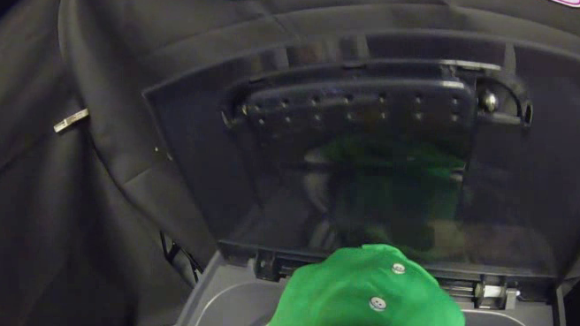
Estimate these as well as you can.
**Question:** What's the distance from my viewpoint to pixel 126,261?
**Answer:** Around 85.9 centimeters.

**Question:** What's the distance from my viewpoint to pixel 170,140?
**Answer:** Around 25.0 centimeters.

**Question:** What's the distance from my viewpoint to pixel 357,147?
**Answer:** Around 18.2 centimeters.

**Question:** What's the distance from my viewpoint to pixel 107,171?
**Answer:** Around 75.3 centimeters.

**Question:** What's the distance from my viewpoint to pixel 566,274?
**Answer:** Around 14.6 centimeters.

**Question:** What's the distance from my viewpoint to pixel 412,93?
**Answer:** Around 14.6 centimeters.

